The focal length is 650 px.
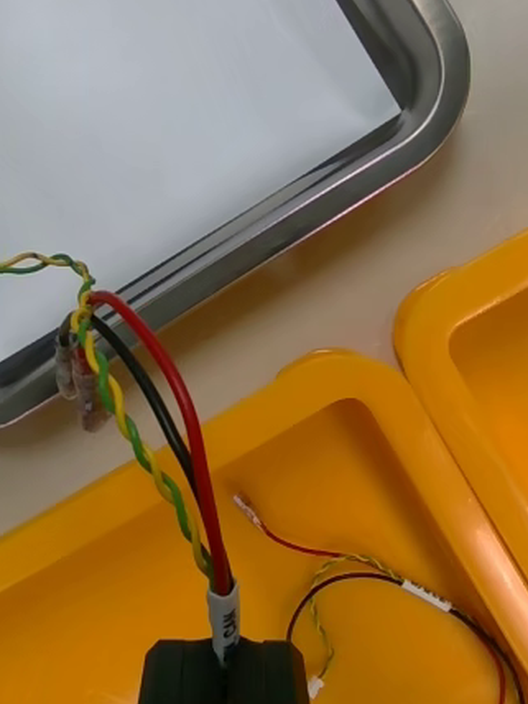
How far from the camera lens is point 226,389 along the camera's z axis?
28.3 centimetres

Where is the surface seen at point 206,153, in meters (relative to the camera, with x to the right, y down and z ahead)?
(-0.024, -0.082, 0.268)

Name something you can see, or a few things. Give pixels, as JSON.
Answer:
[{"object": "cable", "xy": [157, 397]}]

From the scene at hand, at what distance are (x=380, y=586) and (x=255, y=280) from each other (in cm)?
14.5

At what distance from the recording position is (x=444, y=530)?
21.9 cm

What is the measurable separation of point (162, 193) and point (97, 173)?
0.095ft

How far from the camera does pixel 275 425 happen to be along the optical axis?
0.216 meters

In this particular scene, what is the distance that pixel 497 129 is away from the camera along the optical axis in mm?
263

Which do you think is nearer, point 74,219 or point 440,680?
point 74,219

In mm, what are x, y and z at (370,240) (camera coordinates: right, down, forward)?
(44, -46, 272)

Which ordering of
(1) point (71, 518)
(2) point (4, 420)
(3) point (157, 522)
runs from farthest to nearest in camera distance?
(3) point (157, 522) → (2) point (4, 420) → (1) point (71, 518)

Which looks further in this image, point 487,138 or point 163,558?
point 163,558

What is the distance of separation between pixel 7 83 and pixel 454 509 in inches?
9.60

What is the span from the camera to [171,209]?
27.1 cm

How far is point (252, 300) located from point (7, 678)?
21.8cm

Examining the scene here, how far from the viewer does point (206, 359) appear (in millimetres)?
282

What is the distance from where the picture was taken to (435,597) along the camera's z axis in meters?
0.286

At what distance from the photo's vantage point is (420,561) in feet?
0.942
